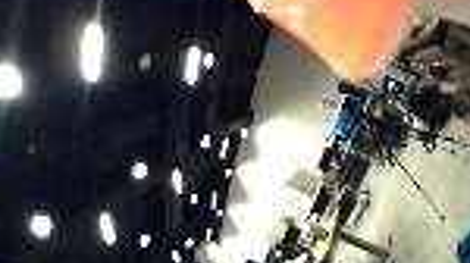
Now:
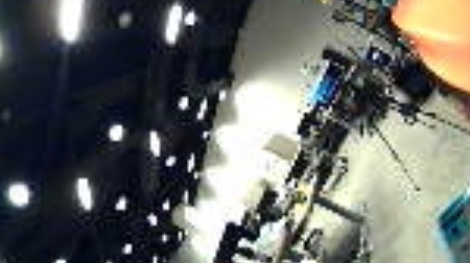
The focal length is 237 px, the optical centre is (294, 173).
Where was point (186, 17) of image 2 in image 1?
[205, 58]
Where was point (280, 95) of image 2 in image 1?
[302, 133]
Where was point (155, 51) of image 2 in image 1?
[176, 91]
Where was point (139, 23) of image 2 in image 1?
[158, 65]
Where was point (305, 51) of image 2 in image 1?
[326, 89]
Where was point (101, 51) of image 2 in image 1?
[123, 91]
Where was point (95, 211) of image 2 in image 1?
[117, 246]
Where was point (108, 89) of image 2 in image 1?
[130, 126]
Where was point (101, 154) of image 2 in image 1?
[125, 189]
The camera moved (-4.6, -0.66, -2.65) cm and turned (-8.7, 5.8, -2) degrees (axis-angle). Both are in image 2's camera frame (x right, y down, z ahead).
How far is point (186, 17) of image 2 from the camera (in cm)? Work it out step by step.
In image 1: (205, 58)
Lens distortion: too large to triangulate
Depth by eye: about 352.8 cm
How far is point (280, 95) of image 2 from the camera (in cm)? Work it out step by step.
In image 1: (302, 133)
Lens distortion: small
Without the rotation = (302, 133) rotated by (8.7, -5.8, 2) degrees = (280, 94)
Disparity in y = 94 - 95 = -1 px, too small to triangulate
Depth by eye: about 569.9 cm
